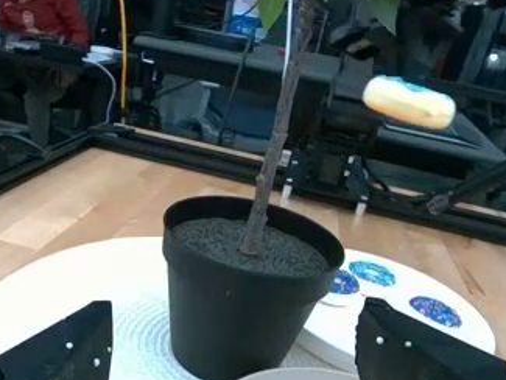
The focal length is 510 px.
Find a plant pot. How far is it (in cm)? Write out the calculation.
Position in the image: (240, 310)
Edges: (168, 290), (327, 290)
Apparent size = 327 - 168 = 159 px
Real size ≈ 10.0 cm
Depth = focal length × real size / apparent size = 510 × 10.0 / 159 = 32.1 cm
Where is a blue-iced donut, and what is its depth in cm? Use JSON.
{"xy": [427, 304], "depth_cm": 45.4}
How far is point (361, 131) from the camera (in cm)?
69.2
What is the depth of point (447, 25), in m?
0.47
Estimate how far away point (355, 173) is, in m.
0.74
